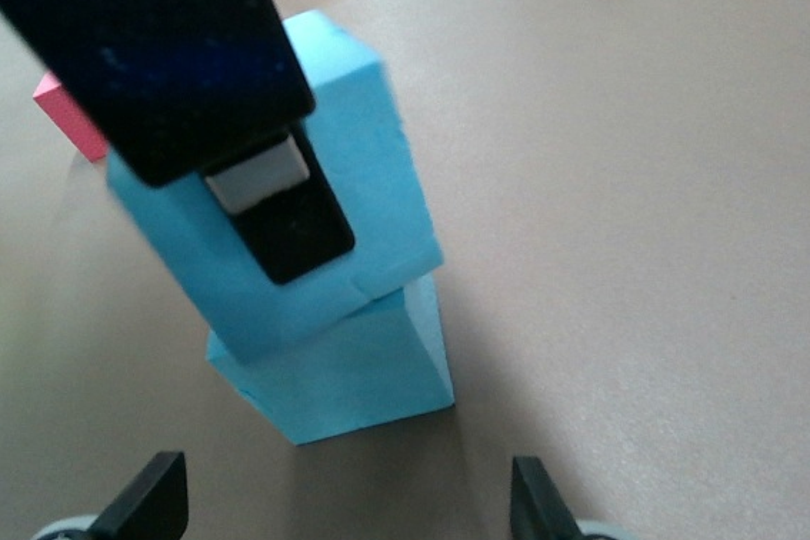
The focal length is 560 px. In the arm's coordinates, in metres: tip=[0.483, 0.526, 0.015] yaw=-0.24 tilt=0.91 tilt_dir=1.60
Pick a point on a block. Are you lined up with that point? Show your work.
Block: at (376, 370)
Spot straight below the gripper: (383, 498)
Offset right in the picture ~ 0.010 m
Offset up in the picture ~ 0.026 m
Picture right, in the arm's axes = (cos(yaw), sin(yaw)) = (cos(-0.24), sin(-0.24)) = (0.971, -0.238)
Picture up, in the arm's axes = (-sin(yaw), cos(yaw)) = (0.238, 0.971)
Move = offset right * picture right + offset up * picture up = 0.010 * (0.971, -0.238) + 0.026 * (0.238, 0.971) = (0.016, 0.023) m
New position = tip + move = (0.483, 0.526) + (0.016, 0.023) = (0.499, 0.549) m
Length of the move = sqrt(0.016**2 + 0.023**2) = 0.028 m
Lined up (within 0.02 m)? 0.028 >= 0.02, so no
